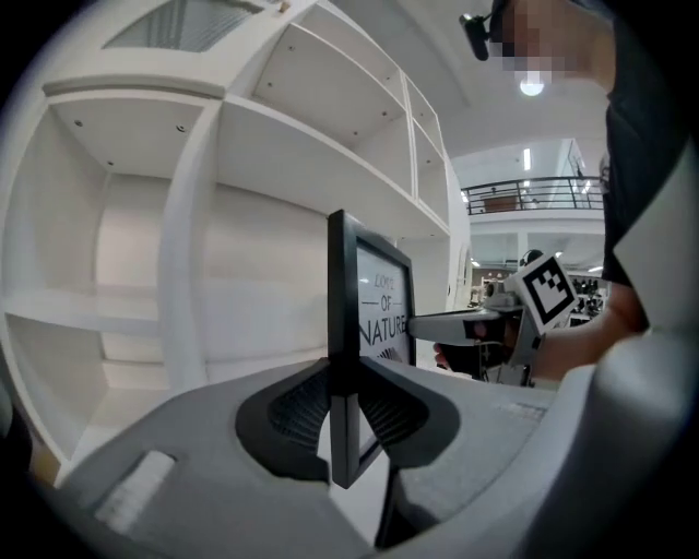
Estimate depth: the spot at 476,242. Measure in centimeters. Close to 341.0cm.
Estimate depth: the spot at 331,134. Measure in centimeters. Close to 47.0cm.
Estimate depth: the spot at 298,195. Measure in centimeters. Close to 37.6cm.
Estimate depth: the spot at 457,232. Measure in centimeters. Close to 146.1cm.
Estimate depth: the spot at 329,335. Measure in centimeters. Close to 10.5cm.
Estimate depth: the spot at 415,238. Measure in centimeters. Close to 64.6cm.
